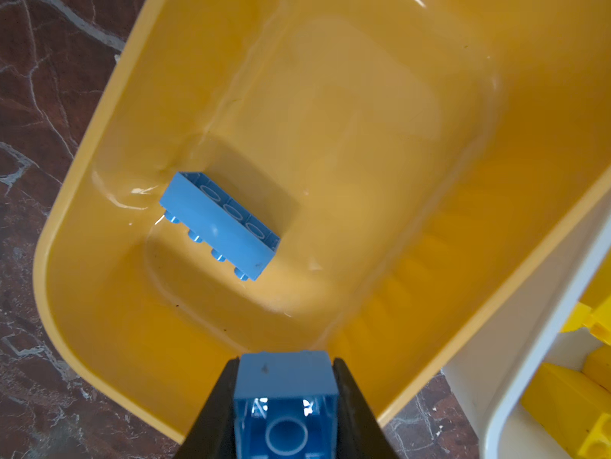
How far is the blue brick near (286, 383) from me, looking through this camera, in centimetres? 7 cm
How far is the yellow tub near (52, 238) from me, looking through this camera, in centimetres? 10 cm
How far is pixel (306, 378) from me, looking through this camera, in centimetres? 8 cm
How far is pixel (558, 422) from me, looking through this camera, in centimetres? 17 cm
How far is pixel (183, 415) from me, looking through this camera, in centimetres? 12 cm
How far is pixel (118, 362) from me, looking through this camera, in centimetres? 12 cm
